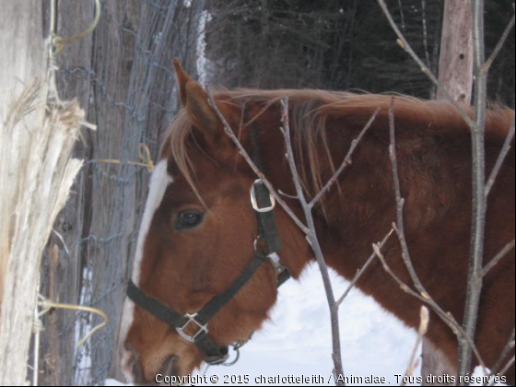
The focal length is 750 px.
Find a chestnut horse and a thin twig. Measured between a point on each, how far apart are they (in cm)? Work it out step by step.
Chestnut horse: at (346, 220), depth ≈ 133.7 cm
Thin twig: at (312, 243), depth ≈ 100.3 cm
Offset across the image ≈ 8.7 cm
Depth offset = 133.7 − 100.3 = 33.4 cm
Total distance = √(offset across the image² + depth offset²) = √(8.7² + 33.4²) = 34.5 cm
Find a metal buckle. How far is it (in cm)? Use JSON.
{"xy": [255, 202], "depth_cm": 133.2}
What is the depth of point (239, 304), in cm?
139.7
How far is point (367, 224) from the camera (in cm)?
132.8
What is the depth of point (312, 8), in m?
1.800
